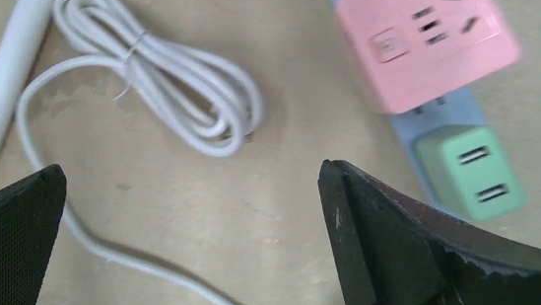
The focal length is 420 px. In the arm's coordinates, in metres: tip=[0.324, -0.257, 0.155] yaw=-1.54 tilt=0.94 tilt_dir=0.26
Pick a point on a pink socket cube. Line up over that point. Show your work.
Pink socket cube: at (431, 40)
Spot straight below the gripper: (267, 149)
Offset right in the image: about 0.086 m
Offset up in the image: about 0.053 m
Image right, in the arm's axes = (cos(yaw), sin(yaw)) = (cos(-1.54), sin(-1.54)) = (0.031, -1.000)
Image up, in the arm's axes = (-sin(yaw), cos(yaw)) = (1.000, 0.031)
Move = offset right * image right + offset up * image up = 0.086 * (0.031, -1.000) + 0.053 * (1.000, 0.031) = (0.056, -0.084) m
Goal = tip + move = (0.324, -0.257) + (0.056, -0.084) = (0.380, -0.341) m
Distance to move = sqrt(0.056^2 + (-0.084)^2) = 0.101 m
Lined up before the move (within 0.02 m)? 0.101 >= 0.02, so no
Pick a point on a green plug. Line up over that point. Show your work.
Green plug: at (459, 152)
Spot straight below the gripper: (267, 149)
Offset right in the image: about 0.100 m
Offset up in the image: about 0.004 m
Image right, in the arm's axes = (cos(yaw), sin(yaw)) = (cos(-1.54), sin(-1.54)) = (0.031, -1.000)
Image up, in the arm's axes = (-sin(yaw), cos(yaw)) = (1.000, 0.031)
Move = offset right * image right + offset up * image up = 0.100 * (0.031, -1.000) + 0.004 * (1.000, 0.031) = (0.007, -0.100) m
Goal = tip + move = (0.324, -0.257) + (0.007, -0.100) = (0.331, -0.357) m
Distance to move = sqrt(0.007^2 + (-0.100)^2) = 0.100 m
Lined up before the move (within 0.02 m)? 0.100 >= 0.02, so no
